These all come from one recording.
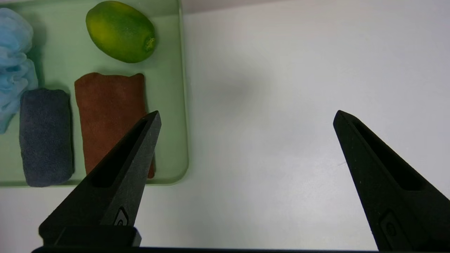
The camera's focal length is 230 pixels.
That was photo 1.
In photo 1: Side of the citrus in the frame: left.
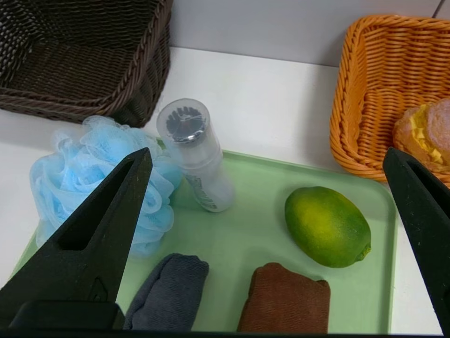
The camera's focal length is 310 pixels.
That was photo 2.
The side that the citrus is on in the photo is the right.
